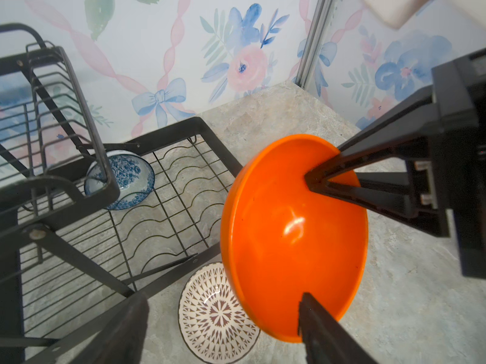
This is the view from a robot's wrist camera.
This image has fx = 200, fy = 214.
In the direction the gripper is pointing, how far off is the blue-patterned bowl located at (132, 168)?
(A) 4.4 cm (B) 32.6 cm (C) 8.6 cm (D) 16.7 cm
(B)
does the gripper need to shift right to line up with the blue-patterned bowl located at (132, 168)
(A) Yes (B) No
(B)
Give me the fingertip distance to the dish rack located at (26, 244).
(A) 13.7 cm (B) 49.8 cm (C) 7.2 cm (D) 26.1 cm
(A)
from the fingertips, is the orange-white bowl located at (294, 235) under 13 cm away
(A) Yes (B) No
(A)
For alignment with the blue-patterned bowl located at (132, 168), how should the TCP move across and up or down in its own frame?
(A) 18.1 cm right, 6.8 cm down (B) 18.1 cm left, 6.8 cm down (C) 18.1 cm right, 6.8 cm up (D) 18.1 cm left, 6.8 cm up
(B)
